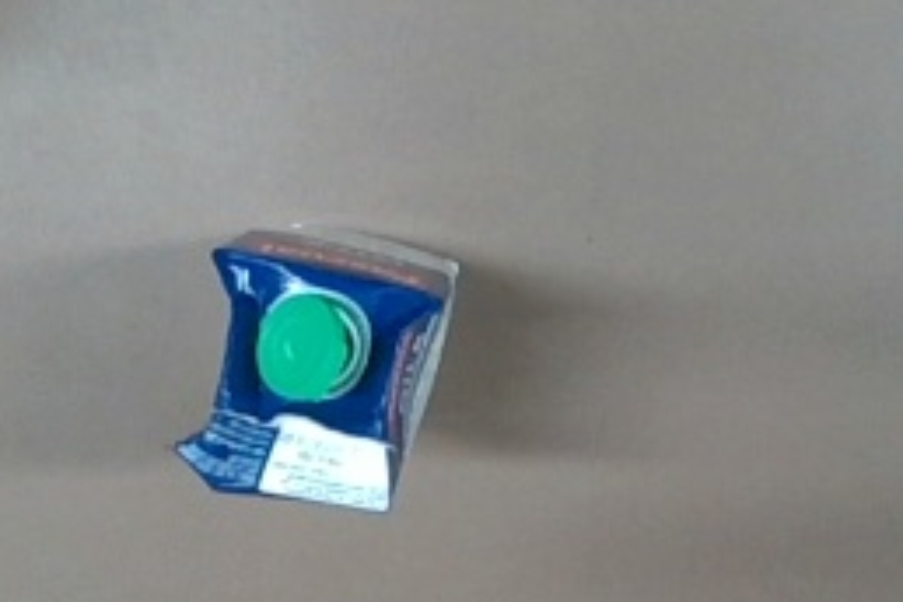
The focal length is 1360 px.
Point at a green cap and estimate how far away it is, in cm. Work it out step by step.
Location: (313, 344)
Endpoints: (257, 344), (369, 344)
Span in pixels = 369 - 257 = 112 px
Actual span ≈ 3.2 cm
Depth = focal length · actual span / span in pixels = 1360 · 3.2 / 112 = 38.9 cm
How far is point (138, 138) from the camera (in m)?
0.576
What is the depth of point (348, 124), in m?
0.574
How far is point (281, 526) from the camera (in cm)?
61.7
